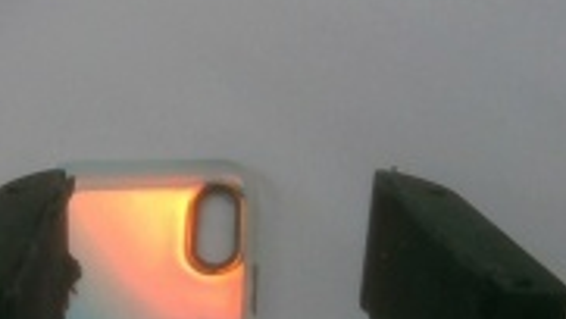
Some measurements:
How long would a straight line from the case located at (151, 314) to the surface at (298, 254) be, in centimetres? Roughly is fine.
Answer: Just about 5 centimetres.
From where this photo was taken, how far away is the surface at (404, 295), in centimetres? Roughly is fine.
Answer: 9 centimetres, roughly.
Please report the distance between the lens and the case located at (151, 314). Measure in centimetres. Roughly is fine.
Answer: It's roughly 21 centimetres from the lens.
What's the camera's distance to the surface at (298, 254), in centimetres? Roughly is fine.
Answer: The surface at (298, 254) sits about 22 centimetres away.
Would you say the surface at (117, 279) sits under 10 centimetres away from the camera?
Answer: No.
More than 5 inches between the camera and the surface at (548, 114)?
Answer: Yes.
